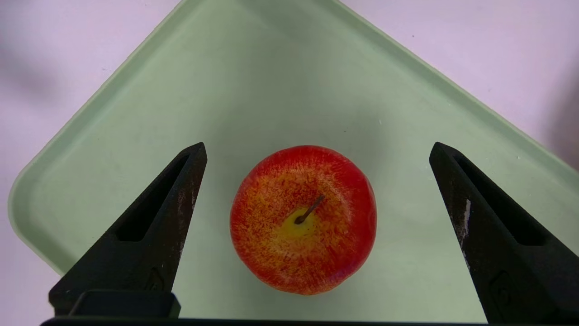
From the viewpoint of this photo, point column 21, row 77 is 0.22 meters away.
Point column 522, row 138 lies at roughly 0.21 meters from the camera.
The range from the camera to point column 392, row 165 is 0.21 meters.
